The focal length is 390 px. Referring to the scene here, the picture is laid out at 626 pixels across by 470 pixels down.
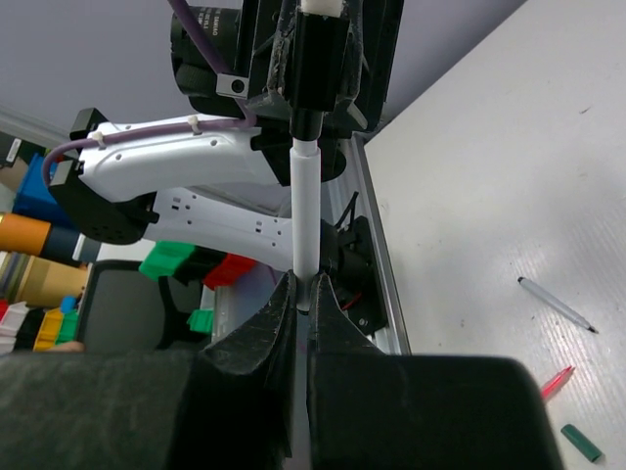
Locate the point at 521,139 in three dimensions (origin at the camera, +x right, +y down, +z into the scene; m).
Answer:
(0.256, -0.119, 0.485)

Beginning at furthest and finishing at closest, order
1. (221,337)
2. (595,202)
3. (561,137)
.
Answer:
(221,337) → (561,137) → (595,202)

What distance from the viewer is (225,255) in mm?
874

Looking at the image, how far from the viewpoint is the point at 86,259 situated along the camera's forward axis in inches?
35.07

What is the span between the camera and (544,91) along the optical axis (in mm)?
481

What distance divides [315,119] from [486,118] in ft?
1.678

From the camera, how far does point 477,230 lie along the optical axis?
1.624 feet

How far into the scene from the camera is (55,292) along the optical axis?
2.180 m

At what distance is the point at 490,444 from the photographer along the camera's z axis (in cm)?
3.0

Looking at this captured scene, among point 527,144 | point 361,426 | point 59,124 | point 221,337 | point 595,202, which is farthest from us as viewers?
point 221,337

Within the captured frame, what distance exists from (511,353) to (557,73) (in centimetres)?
34.7

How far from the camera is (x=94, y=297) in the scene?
55.72 inches

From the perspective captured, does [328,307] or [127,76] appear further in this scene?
[127,76]

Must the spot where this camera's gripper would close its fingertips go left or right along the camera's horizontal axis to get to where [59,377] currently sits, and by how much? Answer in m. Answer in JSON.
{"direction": "left", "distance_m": 0.017}

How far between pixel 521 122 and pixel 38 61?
0.709 meters

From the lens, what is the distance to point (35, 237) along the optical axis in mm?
2258

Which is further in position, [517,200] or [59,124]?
[59,124]

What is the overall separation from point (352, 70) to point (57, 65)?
0.683 metres

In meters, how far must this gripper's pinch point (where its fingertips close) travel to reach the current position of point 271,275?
0.718

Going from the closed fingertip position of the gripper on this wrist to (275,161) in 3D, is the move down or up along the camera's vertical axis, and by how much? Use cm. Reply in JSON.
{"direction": "up", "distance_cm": 7.7}

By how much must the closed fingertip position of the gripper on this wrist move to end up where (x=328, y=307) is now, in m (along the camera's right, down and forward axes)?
(0.007, 0.002, -0.044)

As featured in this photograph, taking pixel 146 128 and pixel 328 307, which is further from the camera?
pixel 146 128

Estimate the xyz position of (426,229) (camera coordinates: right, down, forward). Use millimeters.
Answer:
(156, -5, 563)

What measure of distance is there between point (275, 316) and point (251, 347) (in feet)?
0.067

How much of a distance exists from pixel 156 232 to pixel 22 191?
7.965 feet

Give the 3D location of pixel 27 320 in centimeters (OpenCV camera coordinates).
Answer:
(-146.0, 43.6, 189.6)

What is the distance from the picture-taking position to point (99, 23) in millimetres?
552
